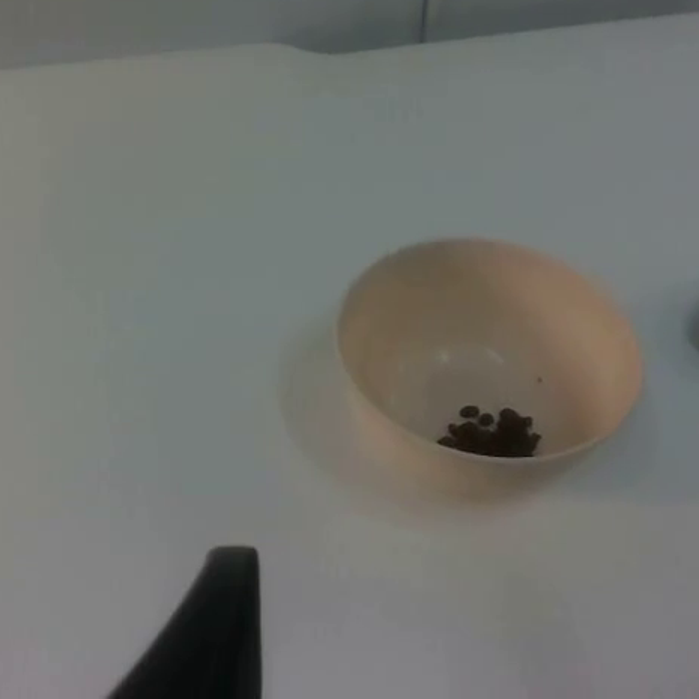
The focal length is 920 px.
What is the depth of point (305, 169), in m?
0.641
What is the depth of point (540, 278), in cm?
48.3
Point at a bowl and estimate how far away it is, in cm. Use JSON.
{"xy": [469, 322], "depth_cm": 50.9}
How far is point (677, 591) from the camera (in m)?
0.430
